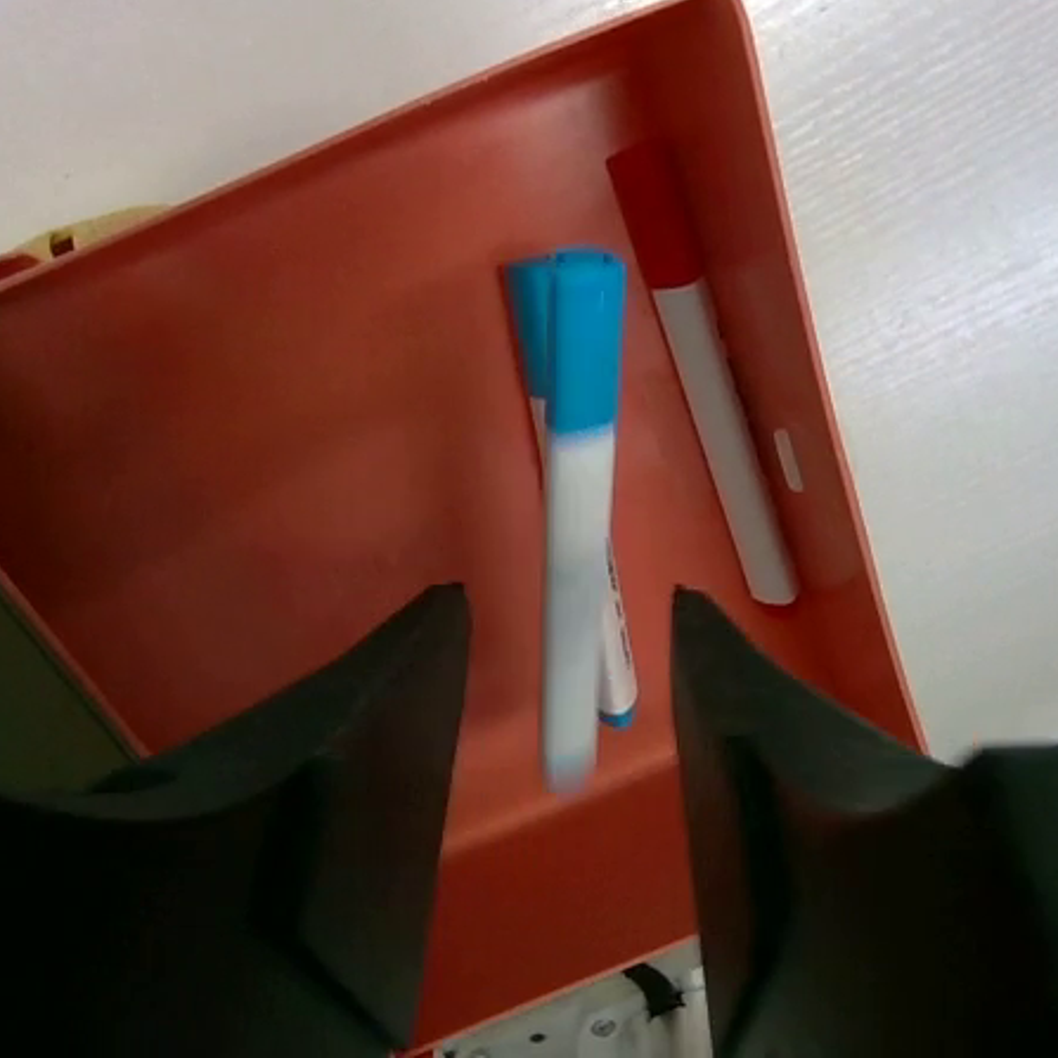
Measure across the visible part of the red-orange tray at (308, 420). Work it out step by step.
True span ~ 18.7 cm
Opposite edges: (281, 163), (582, 980)
Span in the image = sqrt((582 - 281)**2 + (980 - 163)**2) = 871 px
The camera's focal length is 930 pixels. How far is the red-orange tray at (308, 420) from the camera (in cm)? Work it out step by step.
Distance from the camera = focal length * true span / span in the image = 930 * 18.7 / 871 = 20.0 cm
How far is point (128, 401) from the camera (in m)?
0.200
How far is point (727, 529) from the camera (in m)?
0.229
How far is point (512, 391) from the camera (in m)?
0.210
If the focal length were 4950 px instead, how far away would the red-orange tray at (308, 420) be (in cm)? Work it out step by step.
Distance from the camera = focal length * true span / span in the image = 4950 * 18.7 / 871 = 106.3 cm
